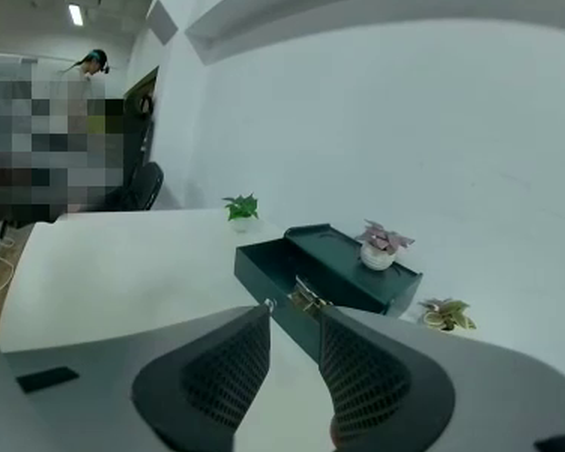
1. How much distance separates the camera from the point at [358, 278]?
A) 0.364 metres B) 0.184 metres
A
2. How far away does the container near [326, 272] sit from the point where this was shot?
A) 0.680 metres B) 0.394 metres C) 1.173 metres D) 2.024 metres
B
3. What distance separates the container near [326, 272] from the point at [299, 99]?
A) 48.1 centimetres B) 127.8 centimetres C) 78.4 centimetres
A
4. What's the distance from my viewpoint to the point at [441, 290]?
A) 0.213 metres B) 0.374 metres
B
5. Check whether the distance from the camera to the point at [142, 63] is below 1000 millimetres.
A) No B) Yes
A
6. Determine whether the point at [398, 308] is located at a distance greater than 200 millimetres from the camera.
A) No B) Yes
B
